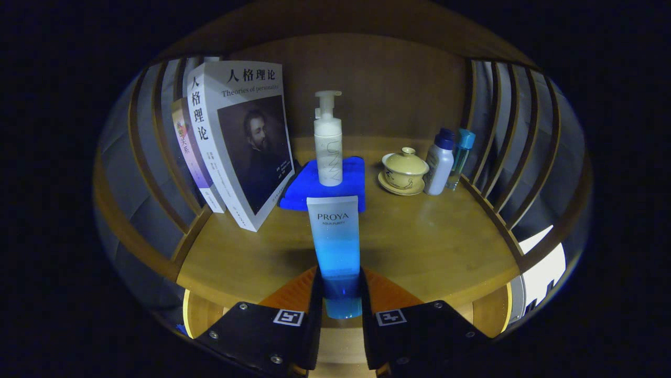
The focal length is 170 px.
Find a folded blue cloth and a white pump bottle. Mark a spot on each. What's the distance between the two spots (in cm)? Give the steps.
Folded blue cloth: pixel (307, 188), depth ≈ 27.7 cm
White pump bottle: pixel (328, 141), depth ≈ 23.8 cm
Difference across the image ≈ 8.4 cm
Depth difference = 27.7 - 23.8 = 3.9 cm
Total distance = √(difference across the image² + depth difference²) = √(8.4² + 3.9²) = 9.3 cm
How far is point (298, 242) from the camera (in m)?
0.217
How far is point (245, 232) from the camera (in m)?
0.225
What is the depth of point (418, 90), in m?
0.255
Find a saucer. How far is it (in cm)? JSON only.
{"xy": [401, 191], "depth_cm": 28.0}
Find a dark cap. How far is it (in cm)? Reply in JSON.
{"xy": [445, 138], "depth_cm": 22.4}
